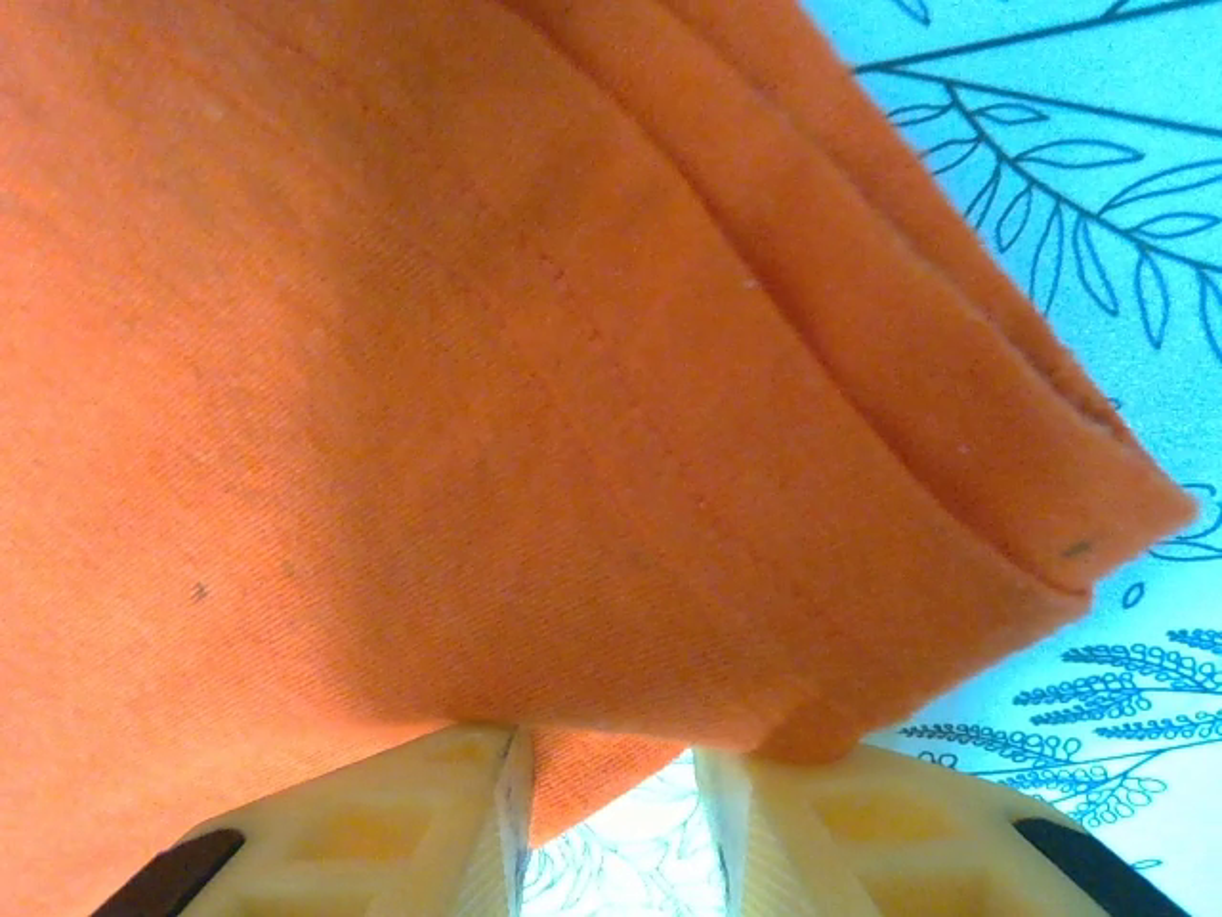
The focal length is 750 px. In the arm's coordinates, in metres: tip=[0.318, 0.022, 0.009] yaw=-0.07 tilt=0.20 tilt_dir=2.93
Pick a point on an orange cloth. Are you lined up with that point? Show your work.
Orange cloth: pixel (541, 363)
Where the gripper would land: (626, 742)
Gap right in the image ≈ -0.006 m
Gap up in the image ≈ 0.050 m
Image right, in the arm's axes = (cos(yaw), sin(yaw)) = (cos(-0.07), sin(-0.07)) = (0.998, -0.070)
Image up, in the arm's axes = (-sin(yaw), cos(yaw)) = (0.070, 0.998)
Move = gap right · image right + gap up · image up = -0.006 · (0.998, -0.070) + 0.050 · (0.070, 0.998) = (-0.002, 0.050) m
Target = tip + move = (0.318, 0.022) + (-0.002, 0.050) = (0.316, 0.072) m
Length of the move = √((-0.002)² + 0.050²) = 0.050 m
Lined up (within 0.02 m)? 0.050 ≥ 0.02, so no
